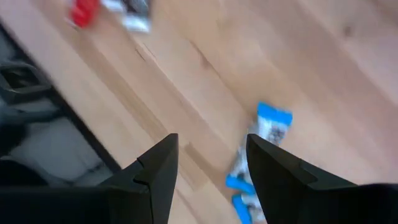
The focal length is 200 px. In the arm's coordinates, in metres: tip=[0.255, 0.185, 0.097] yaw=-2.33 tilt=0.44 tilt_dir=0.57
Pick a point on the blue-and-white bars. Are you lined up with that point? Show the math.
Blue-and-white bars: at (267, 133)
Where the gripper would land: (252, 106)
Error right in the picture ≈ 0.018 m
Error up in the picture ≈ -0.020 m
Picture right, in the arm's axes = (cos(yaw), sin(yaw)) = (cos(-2.33), sin(-2.33)) = (-0.688, -0.725)
Picture up, in the arm's axes = (-sin(yaw), cos(yaw)) = (0.725, -0.688)
Move = error right * picture right + error up * picture up = 0.018 * (-0.688, -0.725) + (-0.020) * (0.725, -0.688) = (-0.027, 0.001) m
Target = tip + move = (0.255, 0.185) + (-0.027, 0.001) = (0.228, 0.186) m
Distance to move = sqrt((-0.027)^2 + 0.001^2) = 0.027 m
Lined up (within 0.02 m)? 0.027 >= 0.02, so no
